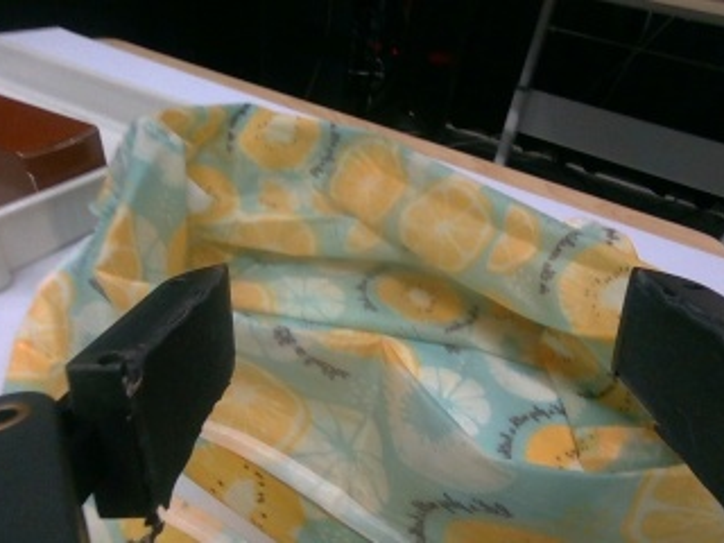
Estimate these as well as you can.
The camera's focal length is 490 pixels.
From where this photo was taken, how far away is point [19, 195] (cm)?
26.2

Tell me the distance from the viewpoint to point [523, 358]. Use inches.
9.8

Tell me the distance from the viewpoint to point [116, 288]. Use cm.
15.5

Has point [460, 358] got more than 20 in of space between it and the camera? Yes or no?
no

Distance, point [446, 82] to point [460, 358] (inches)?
82.3

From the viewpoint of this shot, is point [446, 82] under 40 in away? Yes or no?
no

